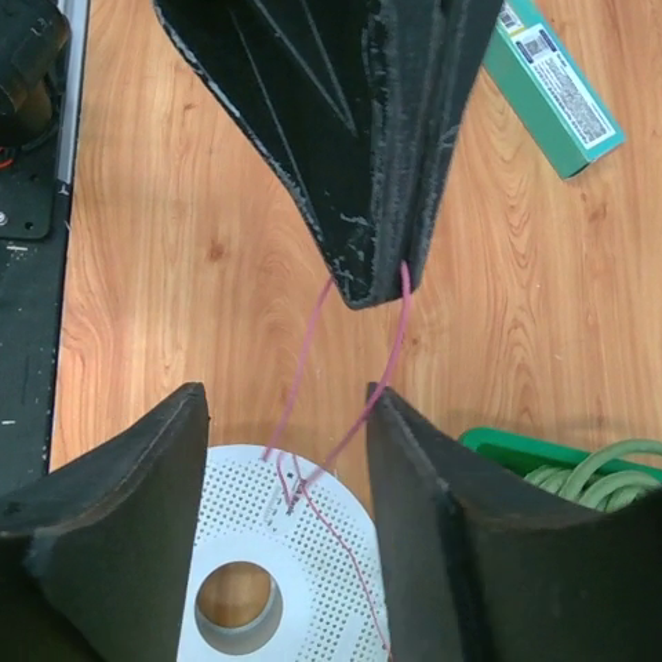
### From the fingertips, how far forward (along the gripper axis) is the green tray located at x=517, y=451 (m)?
0.12 m.

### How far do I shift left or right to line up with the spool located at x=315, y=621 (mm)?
About 24 mm right.

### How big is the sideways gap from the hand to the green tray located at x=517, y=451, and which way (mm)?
I'd say 170 mm right.

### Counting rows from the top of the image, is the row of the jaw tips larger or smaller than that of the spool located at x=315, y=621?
The row number is smaller for the jaw tips.

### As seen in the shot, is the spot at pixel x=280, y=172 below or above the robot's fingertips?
The spot at pixel x=280, y=172 appears above the robot's fingertips in the shot.

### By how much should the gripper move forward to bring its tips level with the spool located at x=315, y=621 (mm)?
The spool located at x=315, y=621: 14 mm.

